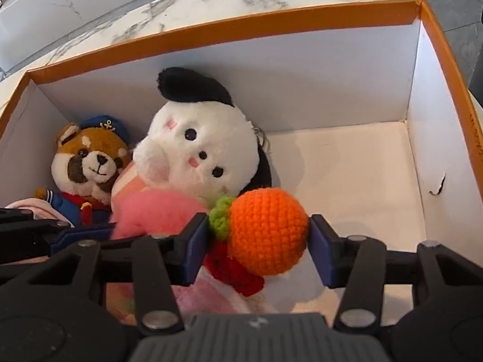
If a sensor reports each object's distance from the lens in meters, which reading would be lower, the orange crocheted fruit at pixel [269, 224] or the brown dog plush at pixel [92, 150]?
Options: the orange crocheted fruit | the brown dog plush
the orange crocheted fruit
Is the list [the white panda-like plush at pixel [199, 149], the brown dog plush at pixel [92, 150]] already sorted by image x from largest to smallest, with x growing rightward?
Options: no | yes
yes
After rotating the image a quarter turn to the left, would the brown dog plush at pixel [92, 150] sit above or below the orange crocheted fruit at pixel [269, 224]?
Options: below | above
below
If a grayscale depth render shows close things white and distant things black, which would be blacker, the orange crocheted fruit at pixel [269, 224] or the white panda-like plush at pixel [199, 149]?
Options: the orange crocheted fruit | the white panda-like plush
the white panda-like plush
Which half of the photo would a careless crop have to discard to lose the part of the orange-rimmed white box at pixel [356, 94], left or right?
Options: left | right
right
